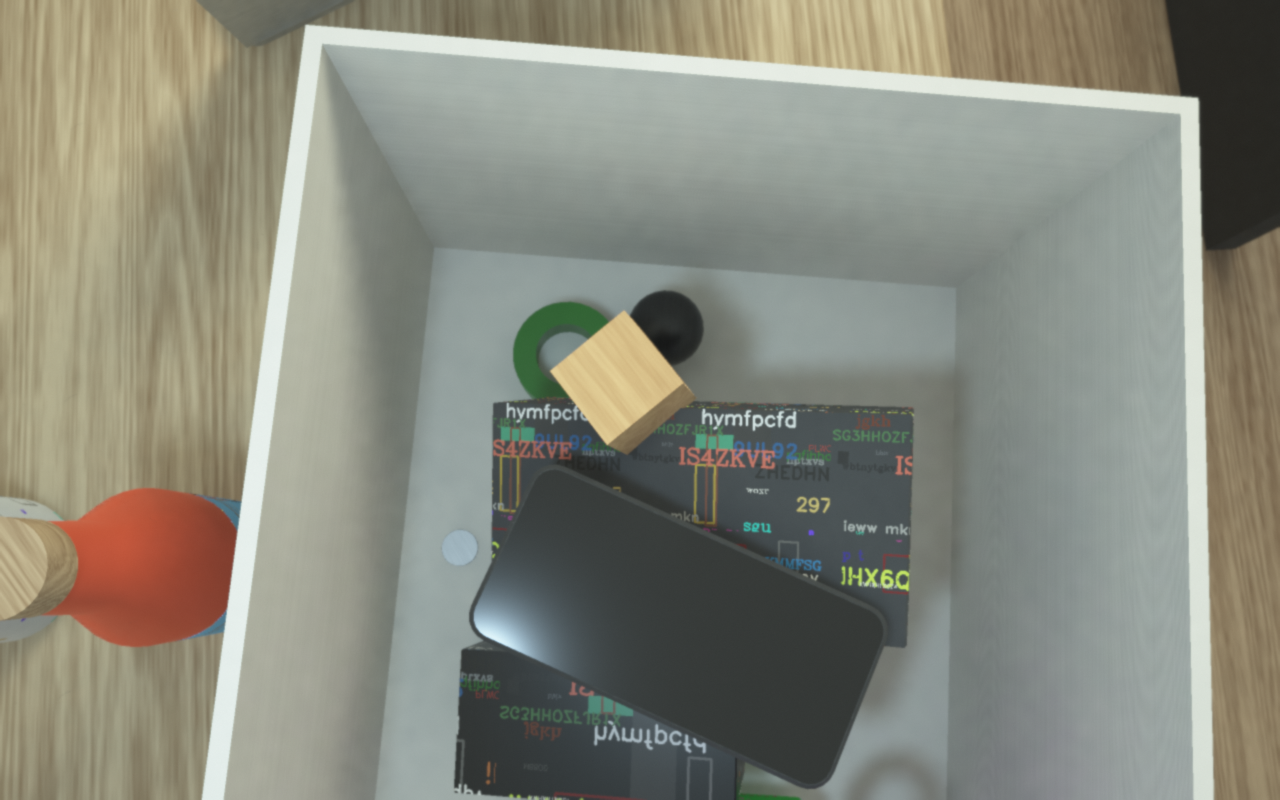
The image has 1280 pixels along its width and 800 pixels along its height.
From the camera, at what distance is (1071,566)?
0.388 meters

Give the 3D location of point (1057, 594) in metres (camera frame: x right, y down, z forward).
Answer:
(0.168, 0.078, 0.399)

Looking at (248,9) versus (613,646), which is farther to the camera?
(248,9)

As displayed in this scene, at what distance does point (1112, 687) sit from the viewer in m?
0.351

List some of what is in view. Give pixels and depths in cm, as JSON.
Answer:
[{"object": "block", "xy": [622, 384], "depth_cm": 36.2}, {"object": "bottle", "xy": [126, 566], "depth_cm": 33.4}]

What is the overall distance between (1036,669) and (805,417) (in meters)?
0.152

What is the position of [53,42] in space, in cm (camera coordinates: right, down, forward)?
(-32.9, -20.0, 55.6)

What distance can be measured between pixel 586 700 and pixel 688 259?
0.770ft

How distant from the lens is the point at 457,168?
42.7cm

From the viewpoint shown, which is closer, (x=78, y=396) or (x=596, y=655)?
(x=596, y=655)

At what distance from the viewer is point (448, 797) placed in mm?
497

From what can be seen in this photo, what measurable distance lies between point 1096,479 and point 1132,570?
4.2 cm

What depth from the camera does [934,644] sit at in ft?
1.697

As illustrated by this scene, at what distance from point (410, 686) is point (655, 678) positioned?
198 millimetres

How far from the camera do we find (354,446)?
0.407 m

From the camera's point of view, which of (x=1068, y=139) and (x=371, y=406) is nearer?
(x=1068, y=139)

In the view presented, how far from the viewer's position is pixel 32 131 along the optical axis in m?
0.548

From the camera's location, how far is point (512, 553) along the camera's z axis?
14.27 inches
